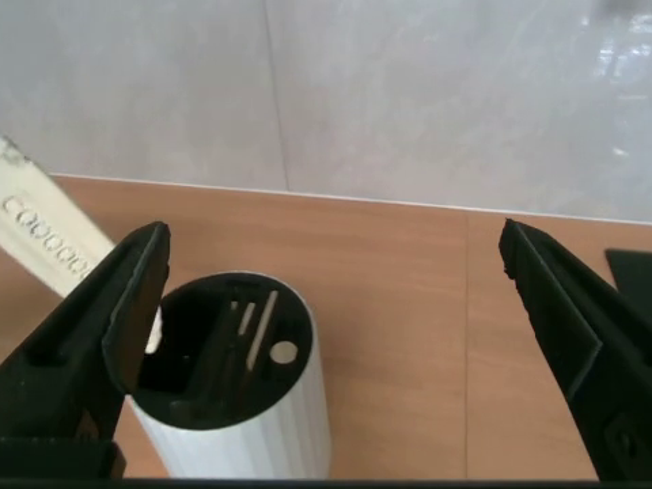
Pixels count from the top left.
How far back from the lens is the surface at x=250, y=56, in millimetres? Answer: 685 millimetres
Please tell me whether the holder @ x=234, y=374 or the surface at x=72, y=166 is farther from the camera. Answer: the surface at x=72, y=166
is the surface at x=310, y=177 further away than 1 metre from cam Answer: no
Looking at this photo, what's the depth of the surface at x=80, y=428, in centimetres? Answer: 7 centimetres
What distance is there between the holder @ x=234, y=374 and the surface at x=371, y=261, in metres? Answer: 0.42 metres
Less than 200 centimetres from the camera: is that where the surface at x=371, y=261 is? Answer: yes
